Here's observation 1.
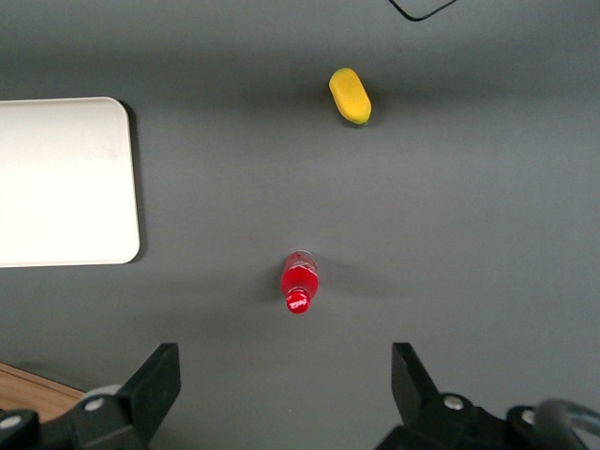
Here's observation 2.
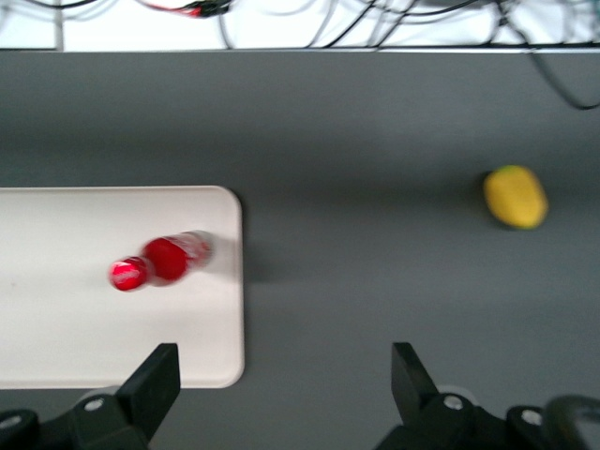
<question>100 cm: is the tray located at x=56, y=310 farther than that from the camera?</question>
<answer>No.</answer>
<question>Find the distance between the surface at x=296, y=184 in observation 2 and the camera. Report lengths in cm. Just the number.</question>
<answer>47.7</answer>
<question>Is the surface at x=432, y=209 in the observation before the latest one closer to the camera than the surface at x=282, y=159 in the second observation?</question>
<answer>No.</answer>
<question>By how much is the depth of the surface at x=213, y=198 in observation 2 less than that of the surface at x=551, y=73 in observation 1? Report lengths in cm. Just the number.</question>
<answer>9.1</answer>
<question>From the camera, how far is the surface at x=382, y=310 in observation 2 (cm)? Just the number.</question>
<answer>48.4</answer>
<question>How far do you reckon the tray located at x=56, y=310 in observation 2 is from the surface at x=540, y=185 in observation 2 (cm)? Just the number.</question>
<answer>66.9</answer>
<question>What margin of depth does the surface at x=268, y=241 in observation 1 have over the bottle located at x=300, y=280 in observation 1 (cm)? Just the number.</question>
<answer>13.7</answer>
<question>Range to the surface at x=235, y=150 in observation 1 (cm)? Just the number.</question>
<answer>57.9</answer>
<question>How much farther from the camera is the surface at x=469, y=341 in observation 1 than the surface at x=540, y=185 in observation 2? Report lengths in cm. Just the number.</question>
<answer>13.6</answer>
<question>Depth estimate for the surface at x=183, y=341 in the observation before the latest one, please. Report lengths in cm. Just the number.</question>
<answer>61.6</answer>
